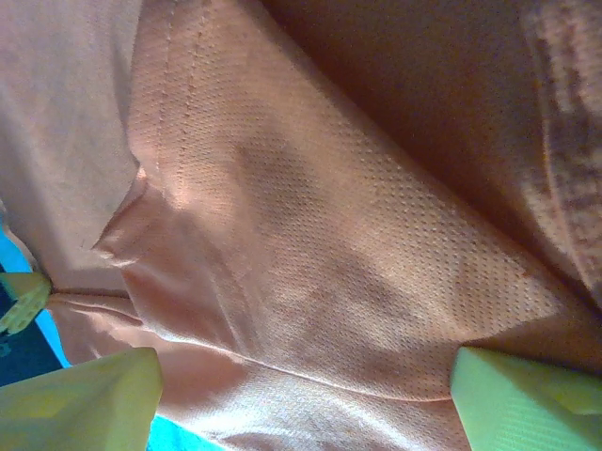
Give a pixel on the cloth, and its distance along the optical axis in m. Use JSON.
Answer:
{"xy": [330, 235], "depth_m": 0.097}

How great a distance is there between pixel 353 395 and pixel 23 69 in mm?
239

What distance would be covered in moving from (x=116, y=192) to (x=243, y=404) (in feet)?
0.404

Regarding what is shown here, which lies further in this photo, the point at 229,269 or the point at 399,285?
the point at 229,269

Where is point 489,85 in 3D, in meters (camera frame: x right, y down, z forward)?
(0.034, -0.026, 0.066)

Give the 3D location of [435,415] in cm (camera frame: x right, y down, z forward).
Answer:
(3.7, 5.2, 10.2)

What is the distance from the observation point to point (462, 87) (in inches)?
2.71

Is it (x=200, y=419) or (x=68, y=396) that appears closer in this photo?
(x=68, y=396)

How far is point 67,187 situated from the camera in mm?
238

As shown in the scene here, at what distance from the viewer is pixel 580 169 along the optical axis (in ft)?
0.200

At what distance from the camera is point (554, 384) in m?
0.070

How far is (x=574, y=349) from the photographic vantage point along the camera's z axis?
0.237 feet

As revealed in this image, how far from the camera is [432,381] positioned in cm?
9.7

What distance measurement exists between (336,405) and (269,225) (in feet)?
0.229

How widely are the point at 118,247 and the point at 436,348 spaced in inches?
5.59

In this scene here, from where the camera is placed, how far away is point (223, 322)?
5.95 inches

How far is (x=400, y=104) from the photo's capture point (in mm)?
77
